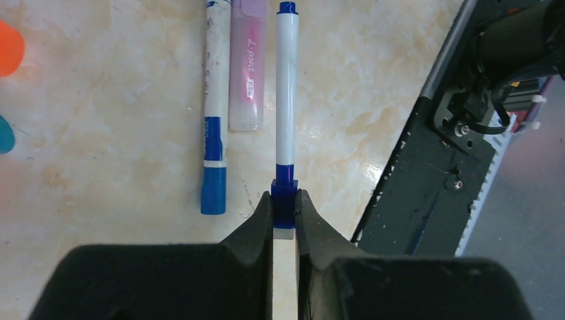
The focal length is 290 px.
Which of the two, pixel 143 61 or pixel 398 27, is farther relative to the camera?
pixel 398 27

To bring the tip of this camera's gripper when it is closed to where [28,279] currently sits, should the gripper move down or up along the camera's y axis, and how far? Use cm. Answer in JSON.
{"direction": "down", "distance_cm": 4.8}

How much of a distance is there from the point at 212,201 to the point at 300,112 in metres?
0.093

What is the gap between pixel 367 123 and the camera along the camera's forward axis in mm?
245

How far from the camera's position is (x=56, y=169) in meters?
0.164

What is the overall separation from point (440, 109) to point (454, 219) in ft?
0.366

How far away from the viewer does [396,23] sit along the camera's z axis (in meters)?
0.250

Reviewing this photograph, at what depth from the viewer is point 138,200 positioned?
0.596ft

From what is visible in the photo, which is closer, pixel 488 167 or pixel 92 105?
pixel 92 105

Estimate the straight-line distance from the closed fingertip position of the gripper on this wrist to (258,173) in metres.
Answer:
0.066

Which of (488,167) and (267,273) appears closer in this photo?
(267,273)

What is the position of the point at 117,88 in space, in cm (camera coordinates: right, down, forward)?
(-10.3, -4.3, 17.3)

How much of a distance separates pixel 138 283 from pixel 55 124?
6.99 inches

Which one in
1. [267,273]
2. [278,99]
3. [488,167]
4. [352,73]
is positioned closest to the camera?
[267,273]

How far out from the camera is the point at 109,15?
0.554 ft

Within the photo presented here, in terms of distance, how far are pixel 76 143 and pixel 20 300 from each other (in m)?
0.093

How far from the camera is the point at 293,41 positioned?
12.4cm

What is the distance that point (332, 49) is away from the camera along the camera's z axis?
0.227 metres

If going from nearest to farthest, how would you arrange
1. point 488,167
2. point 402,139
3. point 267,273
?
point 267,273 → point 402,139 → point 488,167

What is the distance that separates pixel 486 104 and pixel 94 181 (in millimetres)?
332

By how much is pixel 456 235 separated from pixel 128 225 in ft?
0.962

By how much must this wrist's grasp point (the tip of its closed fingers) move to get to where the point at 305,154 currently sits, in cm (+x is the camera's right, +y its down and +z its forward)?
(1.4, -2.4, 7.5)

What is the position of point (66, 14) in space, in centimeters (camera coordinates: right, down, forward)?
(-12.5, -8.2, 16.1)

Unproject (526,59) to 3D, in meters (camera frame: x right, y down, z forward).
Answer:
(0.197, -0.083, 0.234)

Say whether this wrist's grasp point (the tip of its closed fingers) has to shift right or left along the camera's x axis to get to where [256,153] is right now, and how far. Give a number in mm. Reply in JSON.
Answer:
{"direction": "left", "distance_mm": 22}

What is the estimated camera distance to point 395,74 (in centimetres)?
25.3

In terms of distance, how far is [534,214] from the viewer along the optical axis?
34.0 cm
